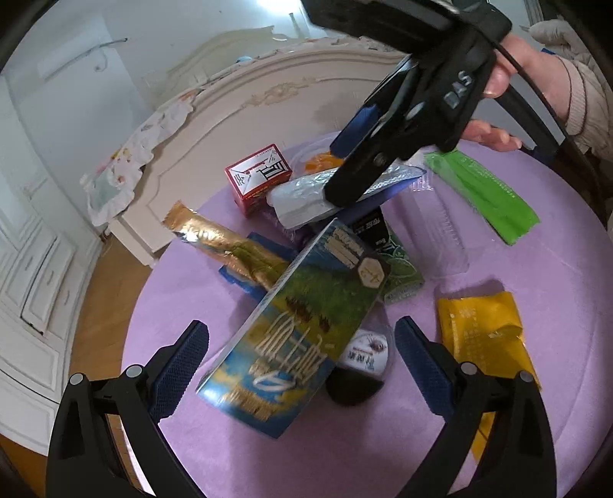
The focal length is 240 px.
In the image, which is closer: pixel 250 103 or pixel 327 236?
pixel 327 236

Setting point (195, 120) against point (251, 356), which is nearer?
point (251, 356)

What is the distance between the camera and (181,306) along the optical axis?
199 millimetres

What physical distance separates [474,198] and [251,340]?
0.22m

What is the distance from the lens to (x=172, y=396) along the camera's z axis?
2.70 inches

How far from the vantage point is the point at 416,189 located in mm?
210

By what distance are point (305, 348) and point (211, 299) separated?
123mm

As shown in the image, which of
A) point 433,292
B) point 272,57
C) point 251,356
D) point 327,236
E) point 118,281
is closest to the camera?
point 251,356

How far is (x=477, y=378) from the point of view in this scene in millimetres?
56

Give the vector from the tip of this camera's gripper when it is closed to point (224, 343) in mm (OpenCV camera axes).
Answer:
(-58, 32, 34)

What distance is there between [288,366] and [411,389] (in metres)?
0.07

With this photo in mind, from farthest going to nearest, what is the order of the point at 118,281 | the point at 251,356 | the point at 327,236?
1. the point at 118,281
2. the point at 327,236
3. the point at 251,356

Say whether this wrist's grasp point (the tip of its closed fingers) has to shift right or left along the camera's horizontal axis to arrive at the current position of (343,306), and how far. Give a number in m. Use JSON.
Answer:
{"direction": "right", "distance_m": 0.021}

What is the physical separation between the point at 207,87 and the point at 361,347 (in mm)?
948

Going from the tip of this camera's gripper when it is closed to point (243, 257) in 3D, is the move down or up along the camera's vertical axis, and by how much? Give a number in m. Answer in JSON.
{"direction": "up", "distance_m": 0.034}

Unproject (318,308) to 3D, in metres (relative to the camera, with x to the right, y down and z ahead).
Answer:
(0.008, 0.025, 0.111)

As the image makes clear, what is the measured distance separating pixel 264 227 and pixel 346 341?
155 mm

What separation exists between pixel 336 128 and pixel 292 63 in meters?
0.38

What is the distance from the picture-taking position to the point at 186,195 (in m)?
0.97

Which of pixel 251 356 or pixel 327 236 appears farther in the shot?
pixel 327 236

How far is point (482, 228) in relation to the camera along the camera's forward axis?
0.16 meters

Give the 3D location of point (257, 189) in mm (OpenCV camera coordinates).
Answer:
(-35, -54, 182)

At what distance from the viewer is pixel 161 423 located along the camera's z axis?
12.6 cm

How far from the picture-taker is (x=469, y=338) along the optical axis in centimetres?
11.0

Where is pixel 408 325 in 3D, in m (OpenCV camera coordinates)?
(0.048, 0.031, 0.096)

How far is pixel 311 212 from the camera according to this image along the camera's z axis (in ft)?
0.45

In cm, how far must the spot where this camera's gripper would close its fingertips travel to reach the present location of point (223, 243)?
7.2
